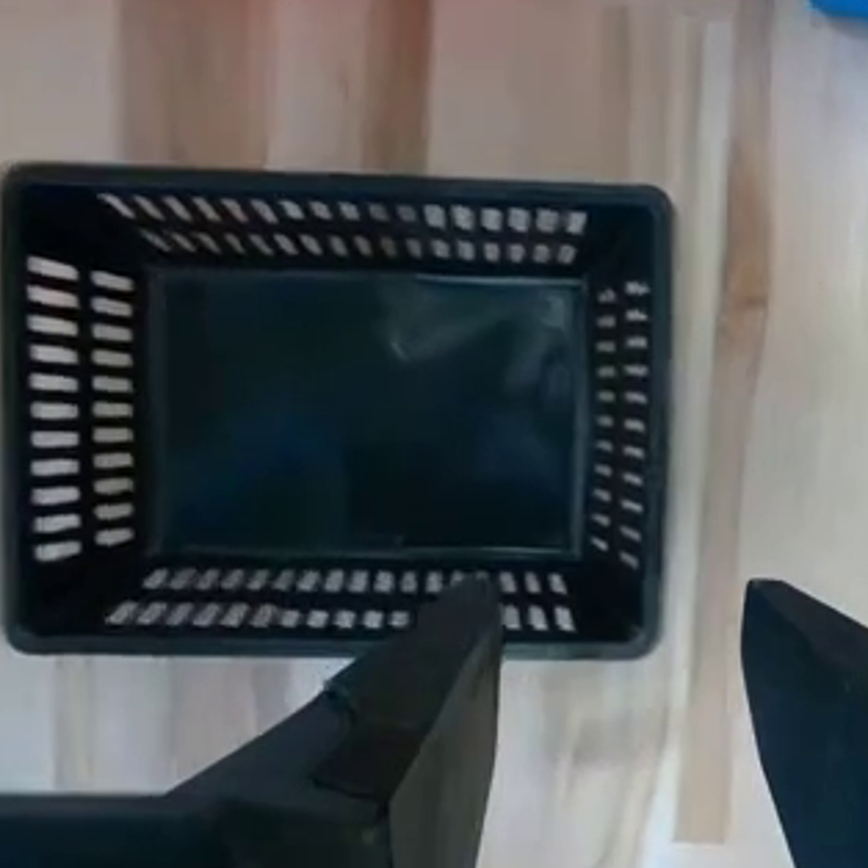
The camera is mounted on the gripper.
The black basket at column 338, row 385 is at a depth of 0.264 m.
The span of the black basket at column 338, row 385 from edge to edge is 0.156 m.
